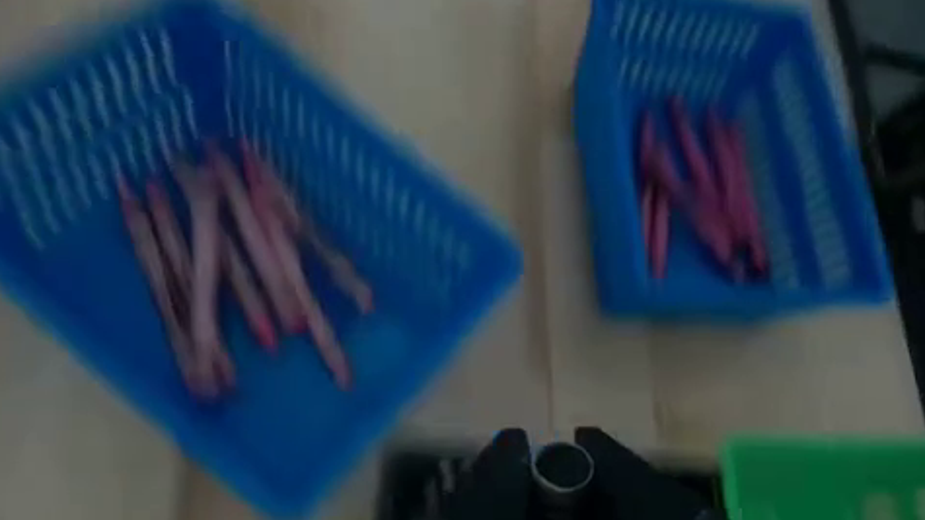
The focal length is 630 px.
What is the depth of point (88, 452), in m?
0.211
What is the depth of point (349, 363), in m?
0.239
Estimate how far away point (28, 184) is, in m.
0.206
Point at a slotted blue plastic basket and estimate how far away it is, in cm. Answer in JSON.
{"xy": [174, 78], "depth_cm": 22.8}
